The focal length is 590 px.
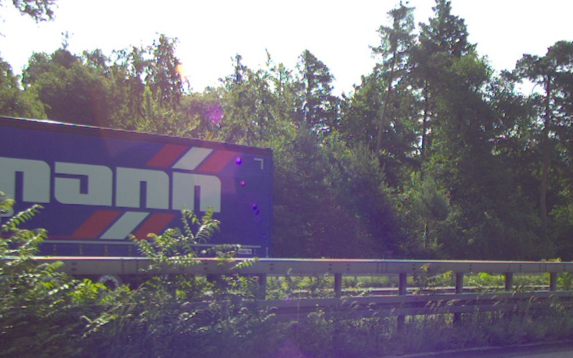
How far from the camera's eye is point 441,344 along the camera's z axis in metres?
8.56

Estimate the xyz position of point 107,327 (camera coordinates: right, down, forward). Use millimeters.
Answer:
(-1924, 1520, 6169)

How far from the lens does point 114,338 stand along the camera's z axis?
6.18m

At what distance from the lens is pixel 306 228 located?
53.6 ft

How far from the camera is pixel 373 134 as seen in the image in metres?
66.7

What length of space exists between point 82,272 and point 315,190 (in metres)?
10.4

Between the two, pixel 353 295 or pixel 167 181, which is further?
pixel 167 181

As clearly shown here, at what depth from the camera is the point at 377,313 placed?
27.2 ft

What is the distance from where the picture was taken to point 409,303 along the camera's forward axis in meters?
9.28

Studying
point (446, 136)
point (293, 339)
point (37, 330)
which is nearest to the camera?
point (37, 330)

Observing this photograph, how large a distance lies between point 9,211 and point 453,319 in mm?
6363

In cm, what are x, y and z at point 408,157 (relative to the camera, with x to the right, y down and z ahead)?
(1376, -220, 6856)

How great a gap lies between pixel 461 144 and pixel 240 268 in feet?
151

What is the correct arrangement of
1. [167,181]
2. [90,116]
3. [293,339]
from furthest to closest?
[90,116], [167,181], [293,339]

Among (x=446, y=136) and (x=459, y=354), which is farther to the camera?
(x=446, y=136)

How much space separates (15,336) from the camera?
571 cm

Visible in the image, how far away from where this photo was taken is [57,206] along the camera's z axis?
12934mm

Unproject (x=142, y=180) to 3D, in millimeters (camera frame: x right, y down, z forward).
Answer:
(-3405, 41, 13967)

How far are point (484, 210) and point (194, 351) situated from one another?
140 ft

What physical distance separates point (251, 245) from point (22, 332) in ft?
32.2

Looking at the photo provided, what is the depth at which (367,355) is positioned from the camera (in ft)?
25.2

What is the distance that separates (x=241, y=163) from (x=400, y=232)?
27.4 m
